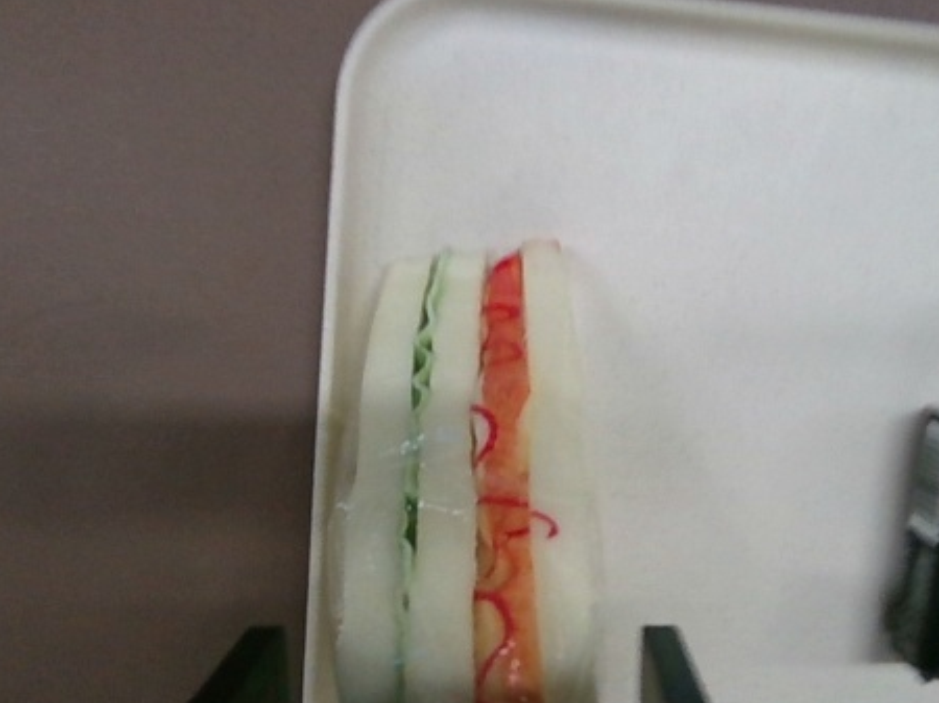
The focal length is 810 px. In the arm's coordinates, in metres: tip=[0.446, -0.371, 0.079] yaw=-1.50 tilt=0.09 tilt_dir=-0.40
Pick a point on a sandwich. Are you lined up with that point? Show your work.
Sandwich: at (468, 564)
Spot straight below the gripper: (506, 645)
Error right in the image ≈ -0.007 m
Error up in the image ≈ 0.019 m
Image right, in the arm's axes = (cos(yaw), sin(yaw)) = (cos(-1.50), sin(-1.50)) = (0.071, -0.997)
Image up, in the arm's axes = (-sin(yaw), cos(yaw)) = (0.997, 0.071)
Move = error right × image right + error up × image up = -0.007 × (0.071, -0.997) + 0.019 × (0.997, 0.071) = (0.018, 0.008) m
Goal = tip + move = (0.446, -0.371) + (0.018, 0.008) = (0.464, -0.363) m
Length of the move = √(0.018² + 0.008²) = 0.01970 m
Lined up (within 0.02 m)? 0.01970 < 0.02, so yes
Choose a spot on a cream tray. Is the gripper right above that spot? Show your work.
Cream tray: at (771, 253)
Spot straight below the gripper: (506, 645)
Error right in the image ≈ 0.074 m
Error up in the image ≈ 0.083 m
Image right, in the arm's axes = (cos(yaw), sin(yaw)) = (cos(-1.50), sin(-1.50)) = (0.071, -0.997)
Image up, in the arm's axes = (-sin(yaw), cos(yaw)) = (0.997, 0.071)
Move = error right × image right + error up × image up = 0.074 × (0.071, -0.997) + 0.083 × (0.997, 0.071) = (0.088, -0.068) m
Goal = tip + move = (0.446, -0.371) + (0.088, -0.068) = (0.534, -0.439) m
Length of the move = √(0.088² + (-0.068)²) = 0.111 m
Lined up (within 0.02 m)? 0.111 ≥ 0.02, so no
